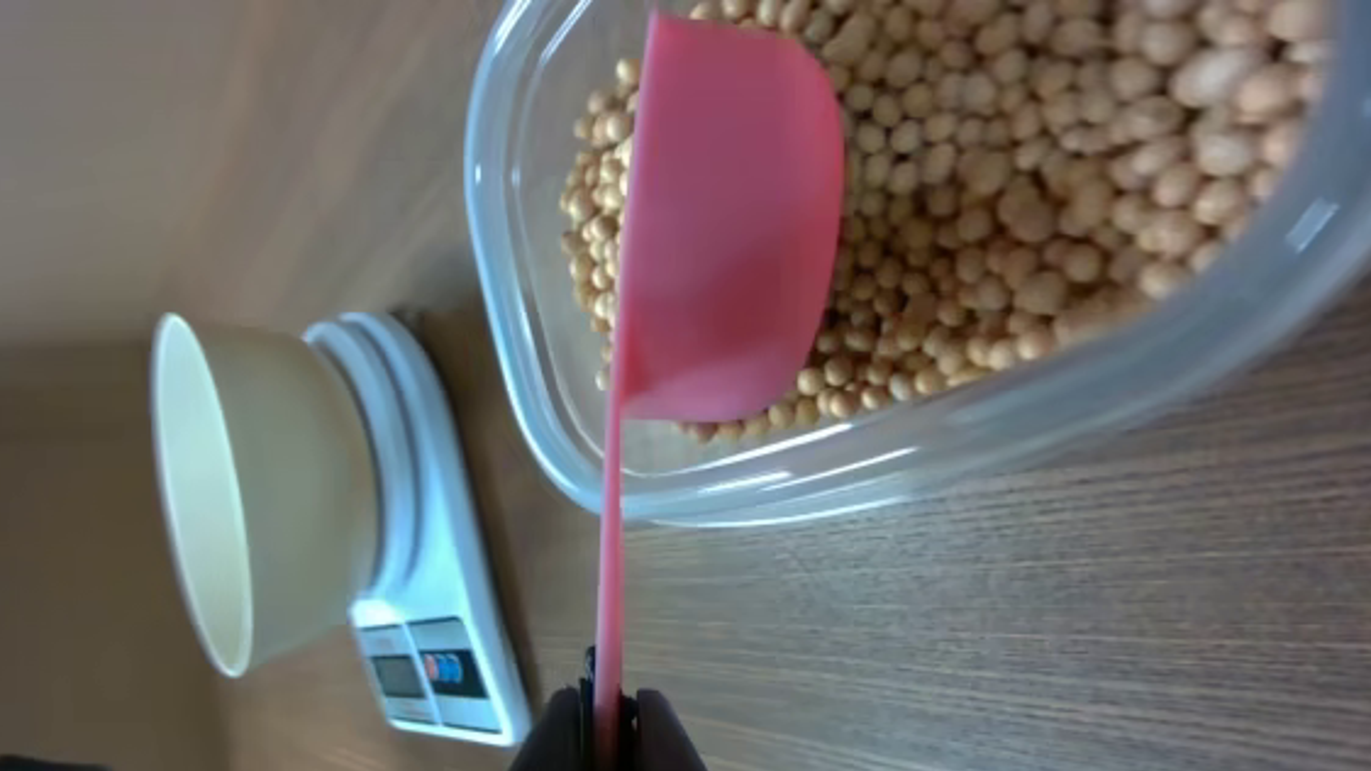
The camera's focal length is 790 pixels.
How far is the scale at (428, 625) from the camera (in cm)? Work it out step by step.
Actual span ≈ 21.1 cm
Edge pixels: (346, 314), (458, 737)
Span in the image = √((458 - 346)² + (737 - 314)²) = 438 px
Depth = focal length × actual span / span in the image = 790 × 21.1 / 438 = 38.1 cm
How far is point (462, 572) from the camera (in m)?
0.34
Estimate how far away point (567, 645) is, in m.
0.32
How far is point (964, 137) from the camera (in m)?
0.14
